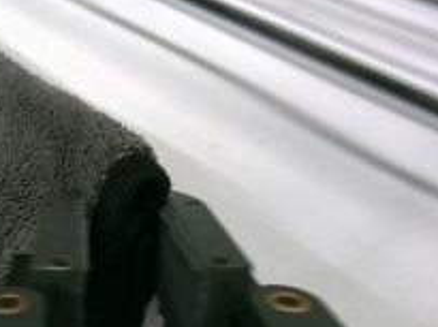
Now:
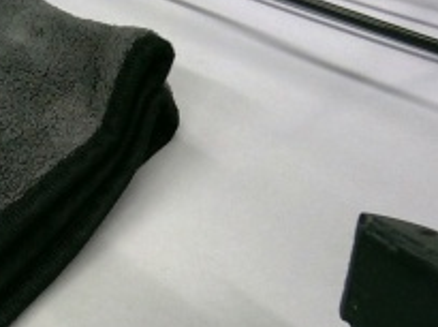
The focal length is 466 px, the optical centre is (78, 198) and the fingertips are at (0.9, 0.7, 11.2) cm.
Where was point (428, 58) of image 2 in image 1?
out of view
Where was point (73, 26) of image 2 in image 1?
[41, 102]
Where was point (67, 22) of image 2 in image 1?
[32, 94]
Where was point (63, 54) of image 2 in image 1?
[27, 147]
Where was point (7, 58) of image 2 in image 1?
out of view
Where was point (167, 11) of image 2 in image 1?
[166, 64]
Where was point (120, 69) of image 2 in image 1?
[102, 193]
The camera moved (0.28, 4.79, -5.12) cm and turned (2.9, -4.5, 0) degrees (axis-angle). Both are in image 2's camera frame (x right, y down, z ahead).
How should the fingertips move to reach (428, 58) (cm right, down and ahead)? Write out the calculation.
Match in image 1: out of view, so can't triangulate
Estimated depth ≈ 16.8 cm
Right of the camera ≈ 12.8 cm
Down from the camera ≈ -5.1 cm
From the fingertips = (right, down, depth) - fingertips = (12.8, -5.1, 16.8) - (0.9, 0.7, 11.2) = (11.9, -5.8, 5.6) cm
Between the fingers? no
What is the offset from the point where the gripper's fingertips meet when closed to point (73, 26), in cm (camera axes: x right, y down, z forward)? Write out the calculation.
Match in image 1: (41, 102)
Lens distortion: small
Without the rotation = (41, 102) rotated by (-2.9, 4.5, 0) degrees = (78, 127)
Parallax in y = 127 - 26 = 101 px
Pixels from centre = 127 - 198 = -71 px
Depth = (focal length × move down - pixels from centre × move ahead) / parallax = (466 × 4.79 - (-71) × (-5.12)) / 101 = (2232.14 - 363.52) / 101 = 1868.62 / 101 = 18.5 cm
Right of the camera = (x - centre x) × depth / focal length = (73 - 78) × 18.5 / 466 = -0.2 cm
Down from the camera = (y - centre y) × depth / focal length = (26 - 198) × 18.5 / 466 = -6.8 cm
From the fingertips = (right, down, depth) - fingertips = (-0.2, -6.8, 18.5) - (0.9, 0.7, 11.2) = (-1.1, -7.5, 7.3) cm
Between the fingers? no
